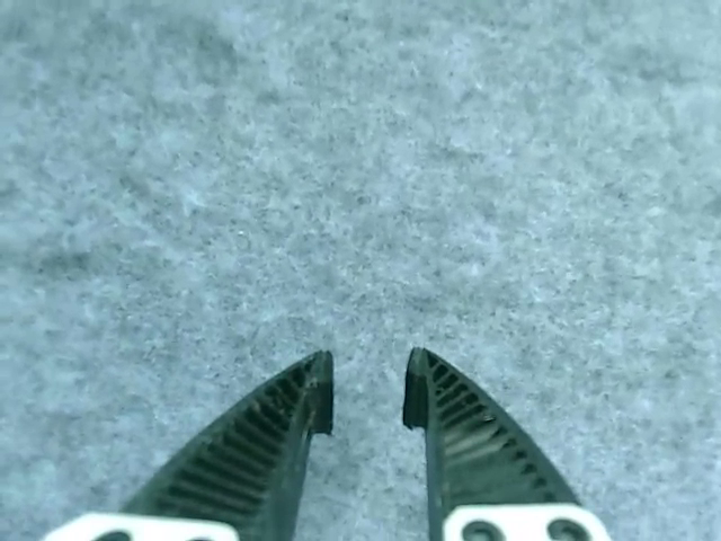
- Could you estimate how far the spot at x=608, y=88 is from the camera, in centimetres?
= 14.9
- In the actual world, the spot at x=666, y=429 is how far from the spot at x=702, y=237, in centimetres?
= 5.5
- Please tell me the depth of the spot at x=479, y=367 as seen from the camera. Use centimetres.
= 13.5
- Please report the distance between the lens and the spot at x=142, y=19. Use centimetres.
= 14.3
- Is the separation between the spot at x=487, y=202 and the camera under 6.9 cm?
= No.
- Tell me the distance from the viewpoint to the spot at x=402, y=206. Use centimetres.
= 14.0
